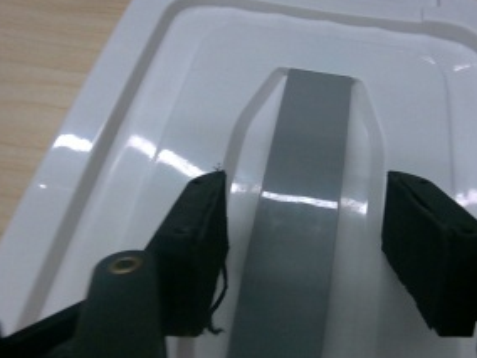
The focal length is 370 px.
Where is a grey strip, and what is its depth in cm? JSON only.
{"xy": [284, 296], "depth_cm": 10.5}
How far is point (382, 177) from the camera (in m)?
0.125
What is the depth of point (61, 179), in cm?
12.1
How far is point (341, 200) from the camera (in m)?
0.120
